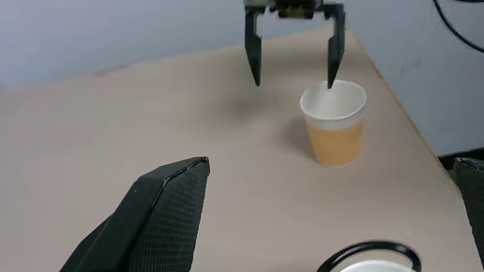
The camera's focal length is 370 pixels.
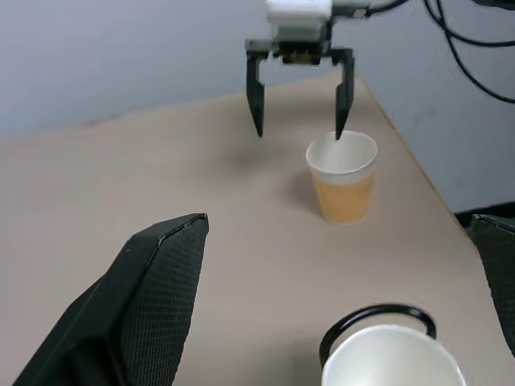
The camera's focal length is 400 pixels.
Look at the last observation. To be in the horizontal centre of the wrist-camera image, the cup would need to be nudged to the left.
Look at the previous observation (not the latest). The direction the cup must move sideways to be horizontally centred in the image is left.
